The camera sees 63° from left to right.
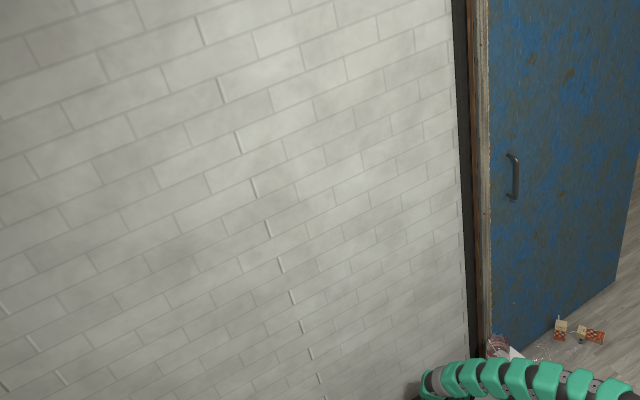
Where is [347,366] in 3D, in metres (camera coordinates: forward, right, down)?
(1.961, 0.102, 0.620)

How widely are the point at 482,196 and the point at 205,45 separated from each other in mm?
1043

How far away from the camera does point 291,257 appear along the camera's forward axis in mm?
1582

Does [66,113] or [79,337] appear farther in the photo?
[79,337]

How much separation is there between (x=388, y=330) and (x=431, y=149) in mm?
733

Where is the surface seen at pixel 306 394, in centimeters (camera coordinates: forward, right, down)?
(192.3, -4.9, 71.1)

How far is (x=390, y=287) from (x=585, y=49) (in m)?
1.00

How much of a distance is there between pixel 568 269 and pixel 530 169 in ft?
2.32

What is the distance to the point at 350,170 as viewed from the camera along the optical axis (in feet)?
5.03

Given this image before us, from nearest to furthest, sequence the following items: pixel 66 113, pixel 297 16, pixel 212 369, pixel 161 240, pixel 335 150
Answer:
1. pixel 66 113
2. pixel 297 16
3. pixel 161 240
4. pixel 335 150
5. pixel 212 369

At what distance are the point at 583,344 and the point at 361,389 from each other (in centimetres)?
104.0

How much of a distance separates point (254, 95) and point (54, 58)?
439 millimetres

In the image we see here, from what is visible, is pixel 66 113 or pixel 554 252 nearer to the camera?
pixel 66 113

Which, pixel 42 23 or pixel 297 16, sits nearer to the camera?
pixel 42 23

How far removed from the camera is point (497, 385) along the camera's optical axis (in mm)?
1422

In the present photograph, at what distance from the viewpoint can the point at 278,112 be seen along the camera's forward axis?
1.34 m

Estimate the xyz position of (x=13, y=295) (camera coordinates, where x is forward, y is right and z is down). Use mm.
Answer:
(1232, -717, 223)

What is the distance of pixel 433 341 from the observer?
2.15 m

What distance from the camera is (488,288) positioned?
1.99 metres

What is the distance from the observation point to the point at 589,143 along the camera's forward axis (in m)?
1.90

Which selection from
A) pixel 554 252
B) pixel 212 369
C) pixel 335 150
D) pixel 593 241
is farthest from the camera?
pixel 593 241

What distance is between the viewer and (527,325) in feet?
7.46

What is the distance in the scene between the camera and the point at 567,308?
2.41 m
